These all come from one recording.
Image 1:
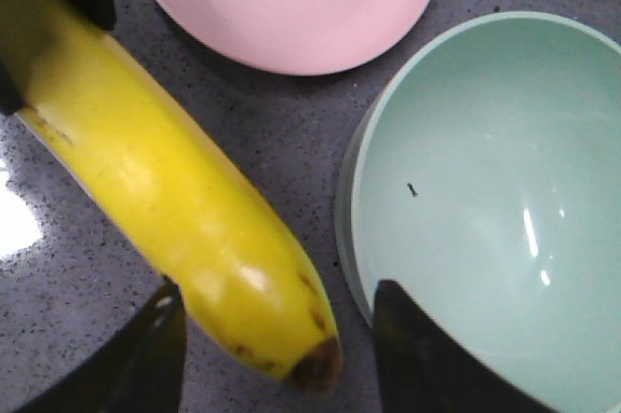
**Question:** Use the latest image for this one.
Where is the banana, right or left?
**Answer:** left

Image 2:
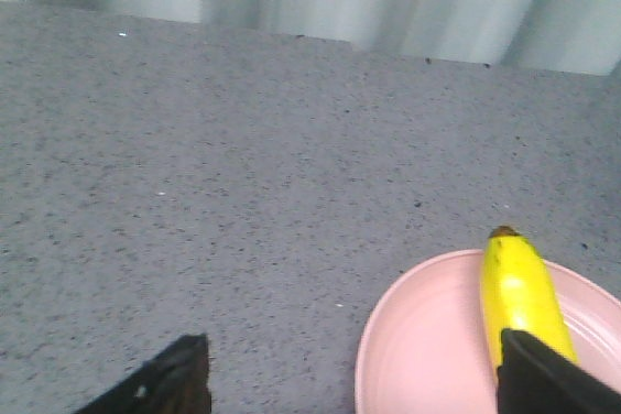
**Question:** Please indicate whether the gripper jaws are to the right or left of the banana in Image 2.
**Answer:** left

